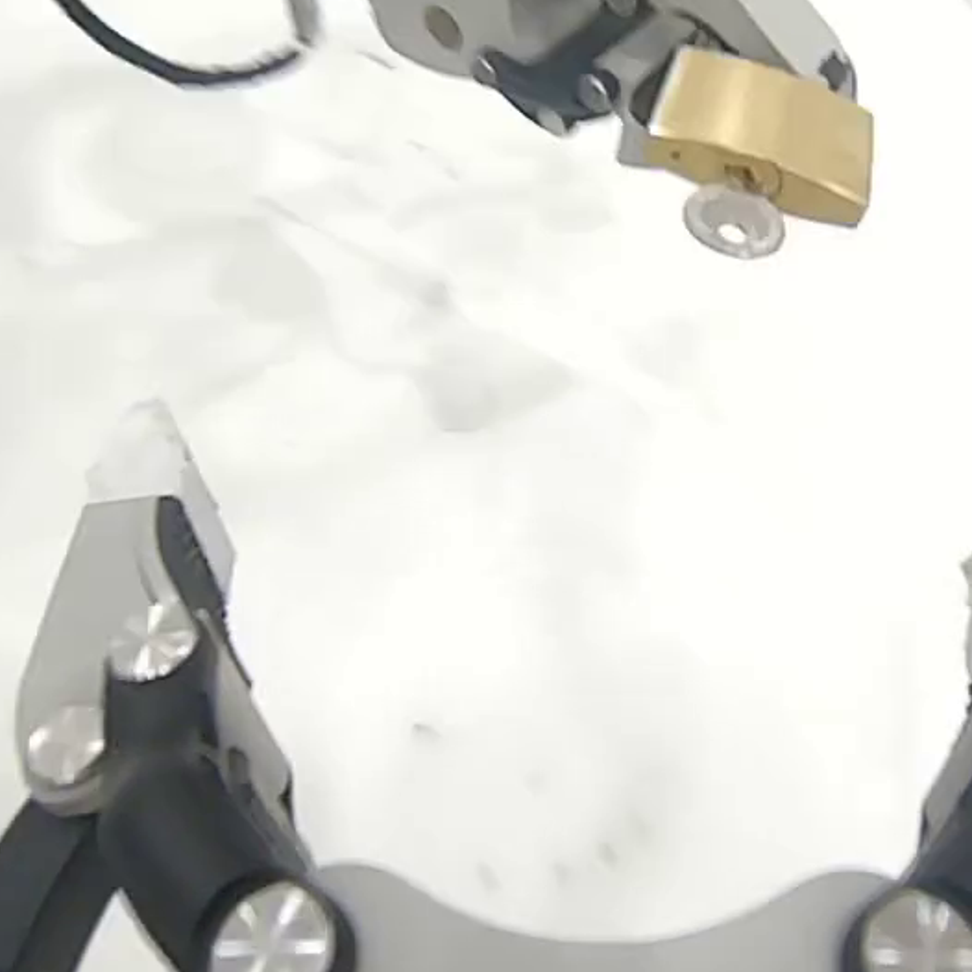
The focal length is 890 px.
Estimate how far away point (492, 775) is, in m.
0.304
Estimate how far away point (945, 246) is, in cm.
44.2
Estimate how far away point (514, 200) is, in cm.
41.6
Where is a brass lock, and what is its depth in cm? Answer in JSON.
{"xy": [747, 124], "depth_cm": 17.7}
